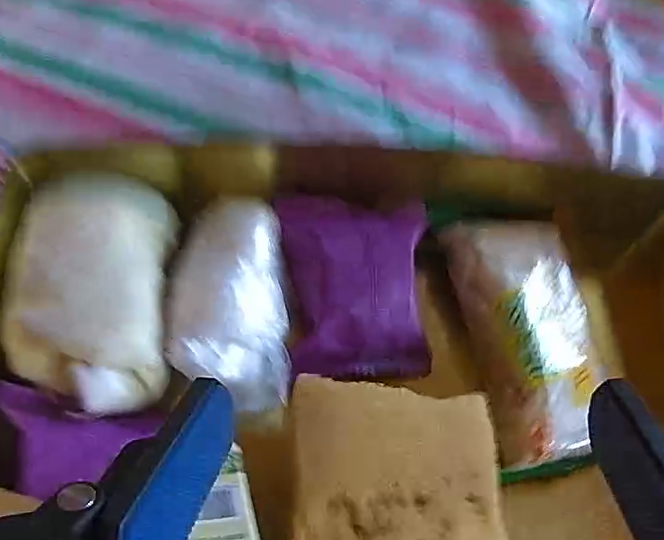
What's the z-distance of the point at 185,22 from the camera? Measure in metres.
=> 0.267 m, roughly.
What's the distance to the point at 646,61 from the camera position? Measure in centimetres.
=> I'd say 31.8 cm.
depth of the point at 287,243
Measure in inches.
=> Its depth is about 7.4 in.
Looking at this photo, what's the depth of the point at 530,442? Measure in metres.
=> Close to 0.170 m.
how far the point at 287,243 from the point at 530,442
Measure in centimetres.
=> It's about 10.6 cm.
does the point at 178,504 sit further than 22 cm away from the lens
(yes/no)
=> No
